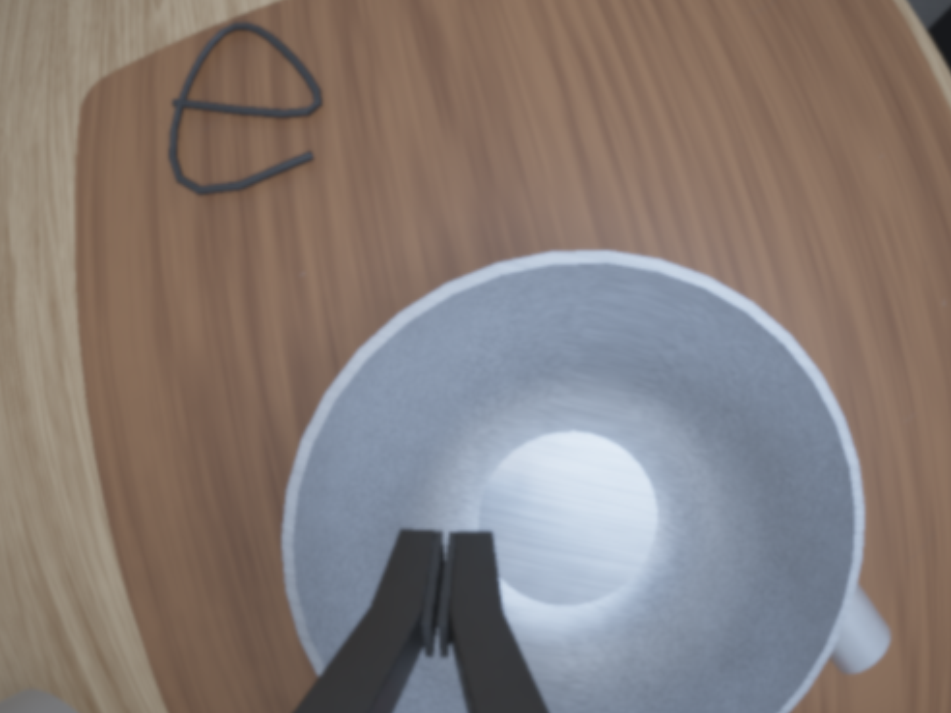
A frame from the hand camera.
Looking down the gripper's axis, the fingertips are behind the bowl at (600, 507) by 0.067 m.
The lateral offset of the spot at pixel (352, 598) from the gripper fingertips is 0.032 m left.
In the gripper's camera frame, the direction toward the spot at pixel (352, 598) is down.
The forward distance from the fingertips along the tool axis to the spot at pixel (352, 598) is 0.028 m.
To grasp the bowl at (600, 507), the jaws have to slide right.
